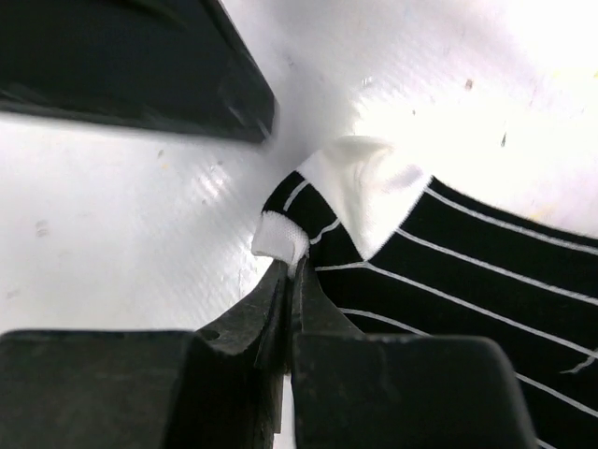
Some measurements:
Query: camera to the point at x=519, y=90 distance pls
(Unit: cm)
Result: about 13.7 cm
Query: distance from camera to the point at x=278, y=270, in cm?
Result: about 12.7 cm
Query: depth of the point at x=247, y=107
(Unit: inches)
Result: about 3.5 in
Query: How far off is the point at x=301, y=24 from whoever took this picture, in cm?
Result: about 16.5 cm
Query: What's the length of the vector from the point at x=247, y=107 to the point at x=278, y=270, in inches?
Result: about 2.3 in
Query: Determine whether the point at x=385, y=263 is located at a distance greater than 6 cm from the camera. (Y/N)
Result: Y
